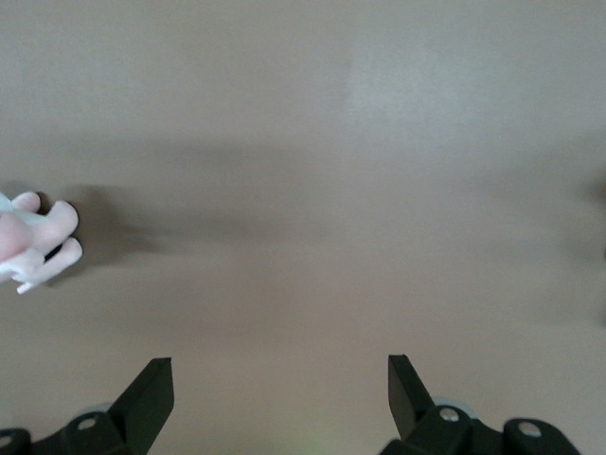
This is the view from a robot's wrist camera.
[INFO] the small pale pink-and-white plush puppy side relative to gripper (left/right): left
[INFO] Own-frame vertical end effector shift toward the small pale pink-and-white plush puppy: up
